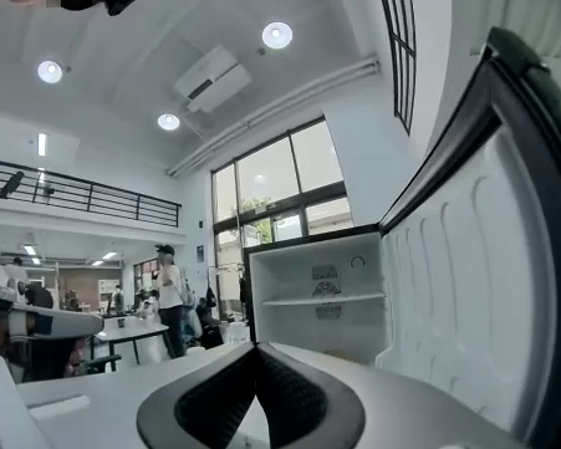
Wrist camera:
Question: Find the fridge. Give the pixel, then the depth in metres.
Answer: (316, 300), 0.50m

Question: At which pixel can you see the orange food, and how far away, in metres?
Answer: I don't see the orange food anywhere in the frame.

